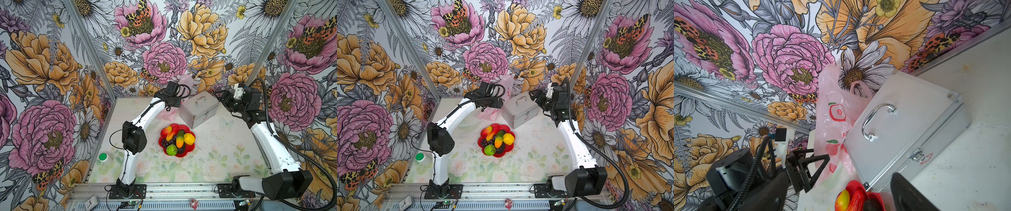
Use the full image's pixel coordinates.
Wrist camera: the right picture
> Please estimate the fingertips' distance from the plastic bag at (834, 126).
Estimated at 0.281 metres.
